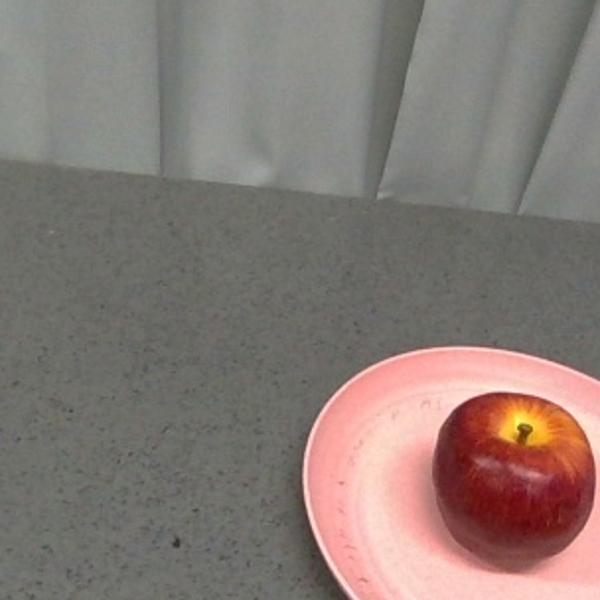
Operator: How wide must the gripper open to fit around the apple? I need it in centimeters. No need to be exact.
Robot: It's about 7 centimeters across.
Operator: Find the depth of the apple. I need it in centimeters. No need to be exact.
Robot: About 37 centimeters.
